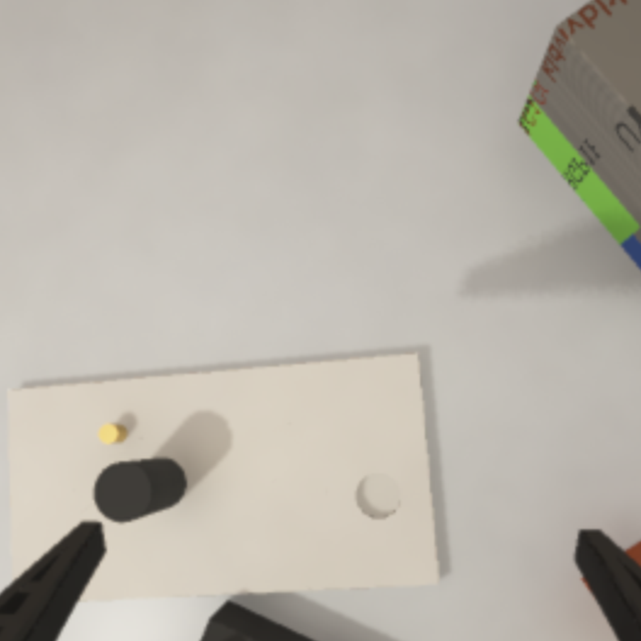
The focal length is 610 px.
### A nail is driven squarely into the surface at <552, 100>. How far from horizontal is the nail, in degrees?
0

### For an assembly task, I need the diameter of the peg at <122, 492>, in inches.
0.9

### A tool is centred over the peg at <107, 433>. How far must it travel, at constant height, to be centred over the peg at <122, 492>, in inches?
1.2

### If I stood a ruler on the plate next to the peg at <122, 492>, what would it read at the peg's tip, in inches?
1.6

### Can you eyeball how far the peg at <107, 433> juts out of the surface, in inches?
0.4

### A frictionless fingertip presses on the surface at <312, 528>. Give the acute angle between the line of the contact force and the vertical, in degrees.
0

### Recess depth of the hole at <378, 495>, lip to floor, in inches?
0.2

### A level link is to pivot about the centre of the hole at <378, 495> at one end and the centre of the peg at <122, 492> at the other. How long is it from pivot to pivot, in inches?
3.9

